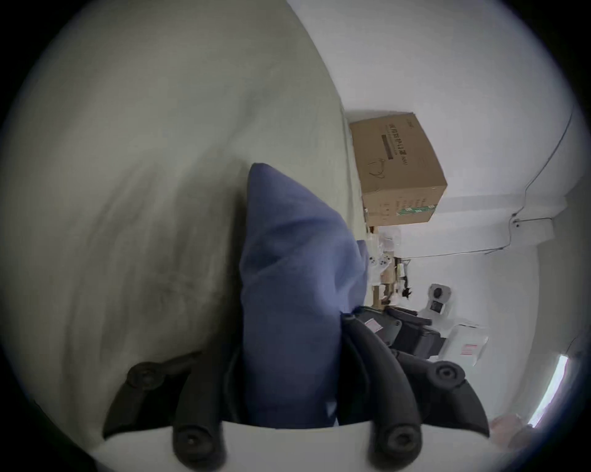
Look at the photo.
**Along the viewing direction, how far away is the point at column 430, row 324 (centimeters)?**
14.9 cm.

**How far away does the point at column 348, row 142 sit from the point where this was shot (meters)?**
0.638 m.

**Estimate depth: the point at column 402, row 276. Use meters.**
2.618 m.

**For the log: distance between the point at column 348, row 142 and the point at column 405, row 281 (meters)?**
2.922 m.

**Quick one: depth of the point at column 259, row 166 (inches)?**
3.5 in.

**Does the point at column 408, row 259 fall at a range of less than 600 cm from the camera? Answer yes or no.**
Yes.

